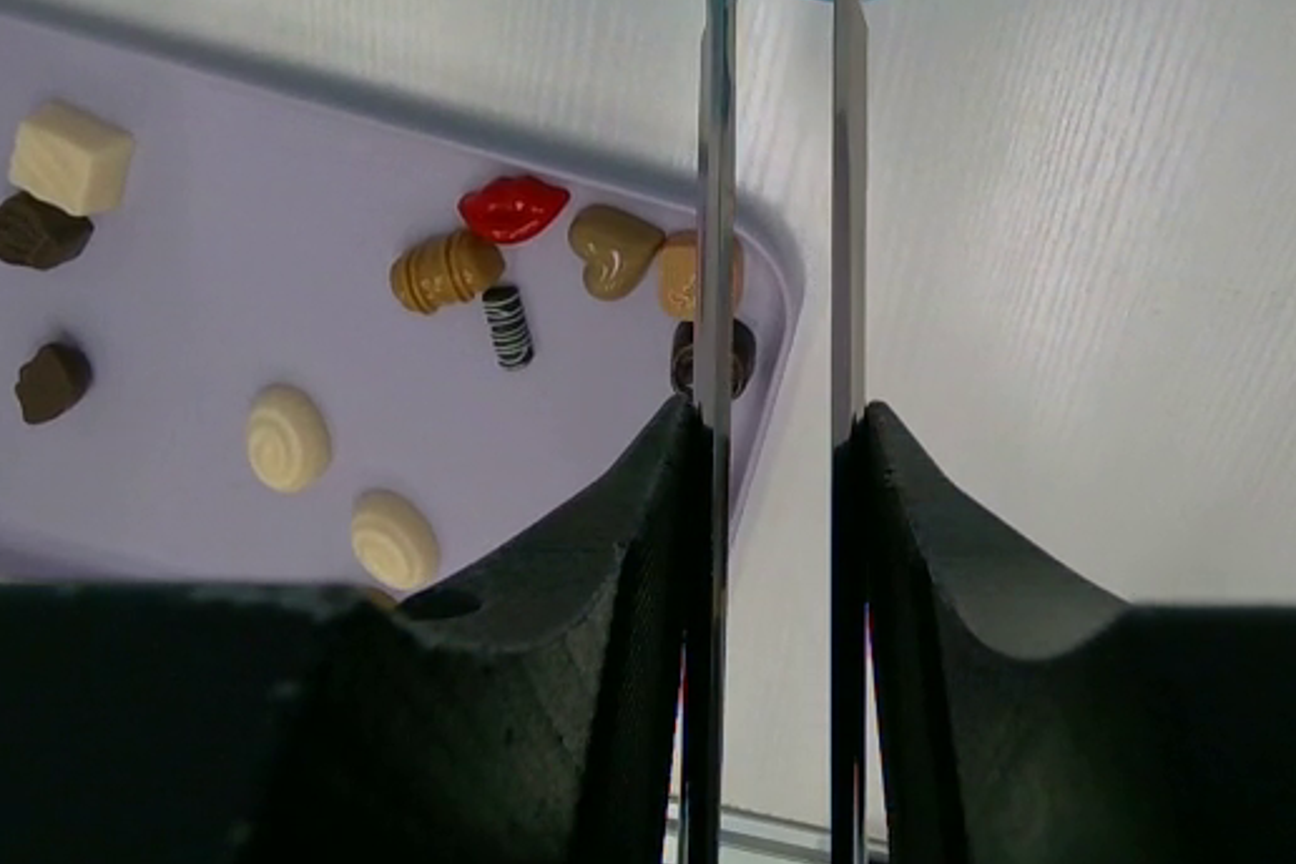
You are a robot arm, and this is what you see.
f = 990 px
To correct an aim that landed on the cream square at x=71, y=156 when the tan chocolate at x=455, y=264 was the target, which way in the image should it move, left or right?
Right.

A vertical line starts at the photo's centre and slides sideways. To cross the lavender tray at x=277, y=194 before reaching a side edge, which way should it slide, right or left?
Left.

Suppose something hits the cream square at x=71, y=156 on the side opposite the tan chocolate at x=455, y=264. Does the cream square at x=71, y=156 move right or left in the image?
Right.

